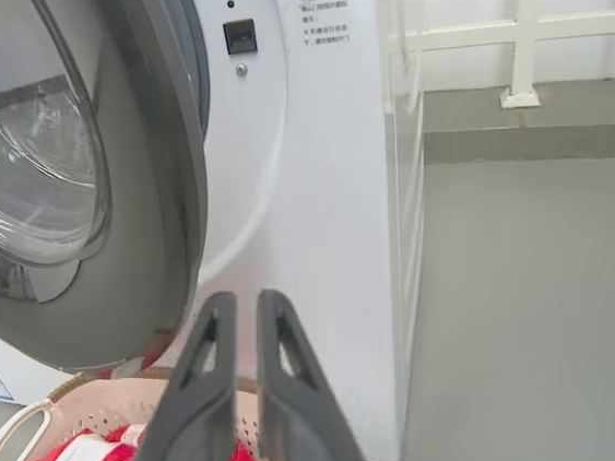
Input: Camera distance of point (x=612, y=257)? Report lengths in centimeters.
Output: Approximately 83.7 cm
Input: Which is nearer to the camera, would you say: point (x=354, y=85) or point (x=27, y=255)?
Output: Point (x=354, y=85)
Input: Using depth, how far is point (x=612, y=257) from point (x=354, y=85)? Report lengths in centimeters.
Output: Approximately 64.1 cm
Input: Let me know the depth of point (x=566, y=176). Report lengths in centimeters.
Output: Approximately 104.2 cm
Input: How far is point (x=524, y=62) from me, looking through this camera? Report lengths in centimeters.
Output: Approximately 114.1 cm
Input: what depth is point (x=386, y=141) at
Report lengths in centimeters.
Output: Approximately 37.7 cm
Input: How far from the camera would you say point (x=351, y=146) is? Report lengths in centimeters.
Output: Approximately 38.1 cm
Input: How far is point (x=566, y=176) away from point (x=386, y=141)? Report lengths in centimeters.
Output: Approximately 78.1 cm
